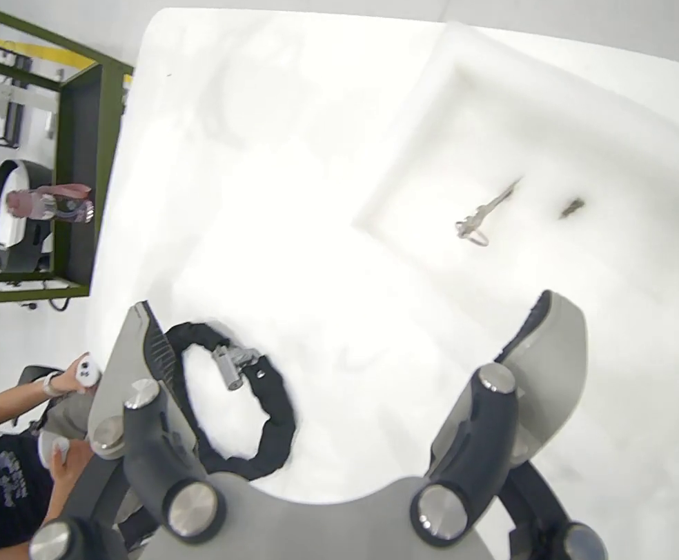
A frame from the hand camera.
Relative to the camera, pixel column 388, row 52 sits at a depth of 265 millimetres.
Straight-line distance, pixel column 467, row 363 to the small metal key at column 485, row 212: 110 millimetres.
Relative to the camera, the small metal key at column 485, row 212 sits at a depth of 222 millimetres.
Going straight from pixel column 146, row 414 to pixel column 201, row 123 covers 411 millimetres.
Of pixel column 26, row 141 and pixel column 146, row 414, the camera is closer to pixel column 146, row 414.
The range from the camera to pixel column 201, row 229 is 406 millimetres.
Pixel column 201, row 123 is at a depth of 397 millimetres.
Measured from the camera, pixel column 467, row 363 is 245 millimetres away.
